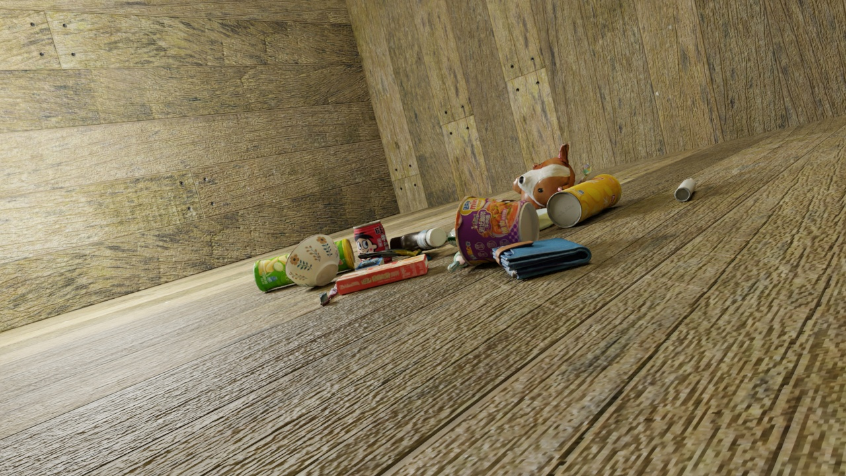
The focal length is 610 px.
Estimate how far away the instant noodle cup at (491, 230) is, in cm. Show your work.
Opposite edges: (454, 229), (539, 229)
Physical size across the line of sight ≈ 12.7 cm
Size in the image = 539 − 454 = 85 px
Depth = focal length × physical size / size in the image = 610 × 12.7 / 85 = 91.1 cm
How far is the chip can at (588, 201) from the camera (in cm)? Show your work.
Opposite edges: (549, 217), (619, 182)
Physical size across the line of sight ≈ 15.4 cm
Size in the image = √((619 − 549)² + (217 − 182)²) = 78 px
Depth = focal length × physical size / size in the image = 610 × 15.4 / 78 = 120.4 cm
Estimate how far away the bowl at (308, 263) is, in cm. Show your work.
Opposite edges: (286, 261), (339, 261)
Physical size across the line of sight ≈ 10.4 cm
Size in the image = 339 − 286 = 53 px
Depth = focal length × physical size / size in the image = 610 × 10.4 / 53 = 119.7 cm
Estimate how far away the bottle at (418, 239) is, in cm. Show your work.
Opposite edges: (390, 247), (447, 235)
Physical size across the line of sight ≈ 11.8 cm
Size in the image = √((447 − 390)² + (247 − 235)²) = 58 px
Depth = focal length × physical size / size in the image = 610 × 11.8 / 58 = 124.1 cm
